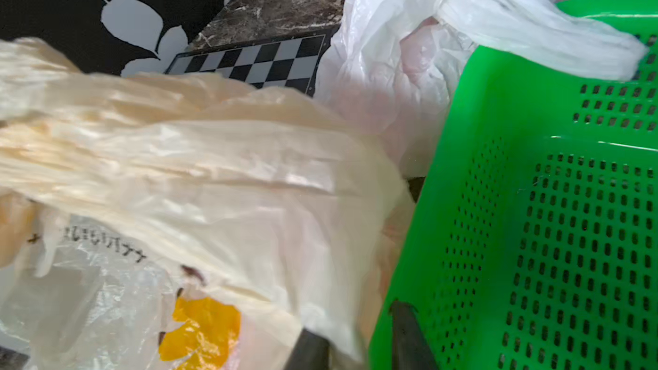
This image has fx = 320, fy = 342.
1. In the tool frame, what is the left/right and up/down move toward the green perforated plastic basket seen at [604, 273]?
It's 5.9 in to the right and 2.8 in down in the gripper's frame.
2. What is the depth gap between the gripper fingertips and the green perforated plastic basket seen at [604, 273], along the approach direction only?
Something like 3.3 in.
